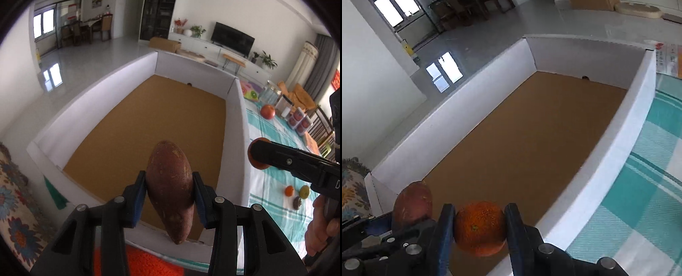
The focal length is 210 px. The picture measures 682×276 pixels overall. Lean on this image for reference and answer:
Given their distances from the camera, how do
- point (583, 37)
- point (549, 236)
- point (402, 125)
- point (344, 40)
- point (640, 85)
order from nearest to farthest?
point (549, 236), point (640, 85), point (583, 37), point (344, 40), point (402, 125)

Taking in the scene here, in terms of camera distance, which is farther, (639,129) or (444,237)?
(639,129)

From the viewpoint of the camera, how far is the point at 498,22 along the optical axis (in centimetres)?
319.3

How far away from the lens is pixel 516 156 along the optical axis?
1.137 ft

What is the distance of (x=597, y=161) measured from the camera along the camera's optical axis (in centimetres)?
18.0

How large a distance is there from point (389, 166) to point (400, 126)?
5.684ft

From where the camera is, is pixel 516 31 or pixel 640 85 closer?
pixel 640 85

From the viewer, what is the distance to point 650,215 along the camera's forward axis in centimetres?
20.8

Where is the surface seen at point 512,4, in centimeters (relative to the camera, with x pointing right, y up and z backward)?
(11.9, 276.3, -365.5)

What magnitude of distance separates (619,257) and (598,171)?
118mm

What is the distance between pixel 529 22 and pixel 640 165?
2.889m

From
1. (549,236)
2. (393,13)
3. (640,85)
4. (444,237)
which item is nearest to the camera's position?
(444,237)

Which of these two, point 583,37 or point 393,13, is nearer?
point 583,37

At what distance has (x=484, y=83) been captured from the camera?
41.0 cm

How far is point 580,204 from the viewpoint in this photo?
177 mm

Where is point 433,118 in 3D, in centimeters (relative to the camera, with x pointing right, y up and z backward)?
(-14.2, 3.8, -36.1)

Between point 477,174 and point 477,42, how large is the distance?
281.4 cm

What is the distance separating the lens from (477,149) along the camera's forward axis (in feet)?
1.269

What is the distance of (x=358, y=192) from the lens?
27.39 inches

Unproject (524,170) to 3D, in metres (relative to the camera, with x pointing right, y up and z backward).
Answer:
(0.020, -0.050, -0.321)

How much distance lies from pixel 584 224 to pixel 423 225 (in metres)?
0.187

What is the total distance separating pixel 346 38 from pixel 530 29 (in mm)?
2054

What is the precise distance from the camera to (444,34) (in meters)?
4.240
